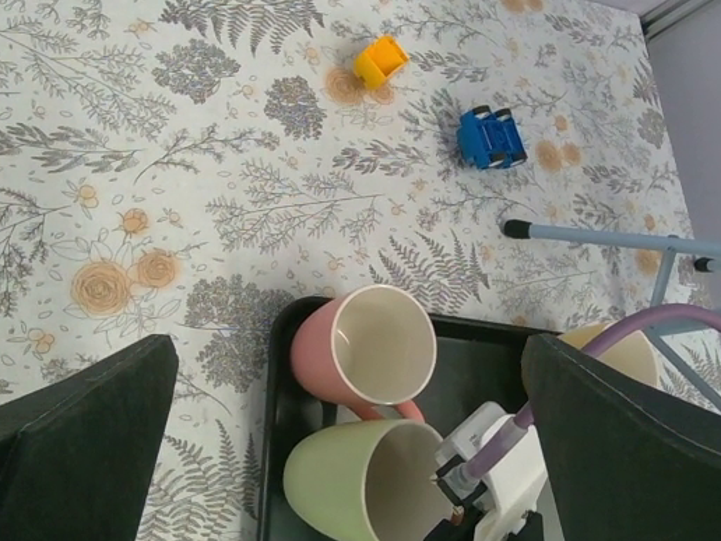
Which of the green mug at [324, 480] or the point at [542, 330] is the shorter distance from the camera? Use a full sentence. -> Of the green mug at [324, 480] and the point at [542, 330], the lower depth value goes to the green mug at [324, 480].
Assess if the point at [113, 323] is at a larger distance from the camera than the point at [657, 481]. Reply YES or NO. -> YES
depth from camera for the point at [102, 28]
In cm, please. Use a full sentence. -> The camera depth at the point at [102, 28] is 46.8cm.
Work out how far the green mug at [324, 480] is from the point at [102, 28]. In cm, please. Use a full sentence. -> The 3D distance between the green mug at [324, 480] and the point at [102, 28] comes to 38.0cm.
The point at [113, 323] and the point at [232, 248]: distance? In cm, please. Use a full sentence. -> The vector from the point at [113, 323] to the point at [232, 248] has a length of 10.6cm.
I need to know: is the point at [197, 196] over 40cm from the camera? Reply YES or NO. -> YES
